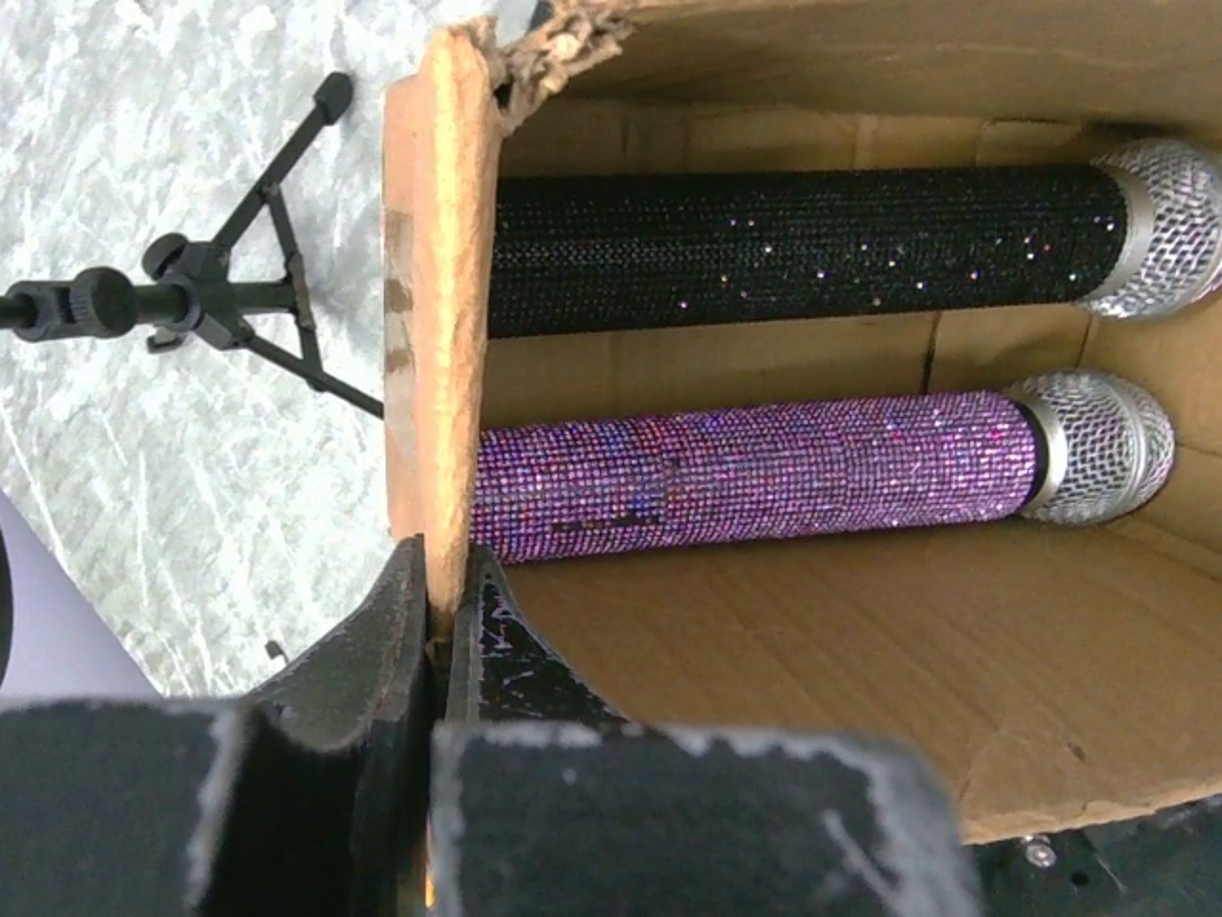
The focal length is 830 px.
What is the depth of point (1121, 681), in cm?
20.7
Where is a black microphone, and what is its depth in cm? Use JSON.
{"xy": [1119, 234], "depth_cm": 22.4}
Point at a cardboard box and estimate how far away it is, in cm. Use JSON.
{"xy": [1074, 658], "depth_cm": 21.4}
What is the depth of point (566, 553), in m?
0.224
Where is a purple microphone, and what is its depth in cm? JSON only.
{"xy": [1051, 449], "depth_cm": 24.5}
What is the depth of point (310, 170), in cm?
38.6
